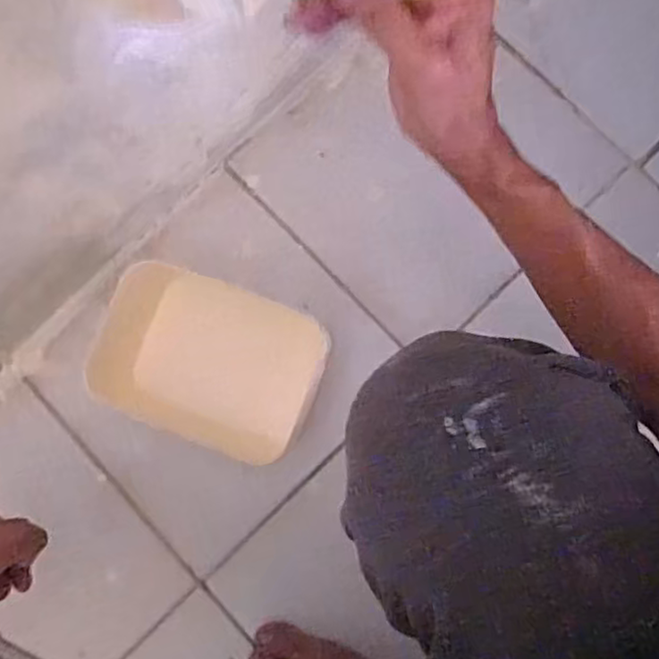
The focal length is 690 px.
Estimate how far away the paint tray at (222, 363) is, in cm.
66.0
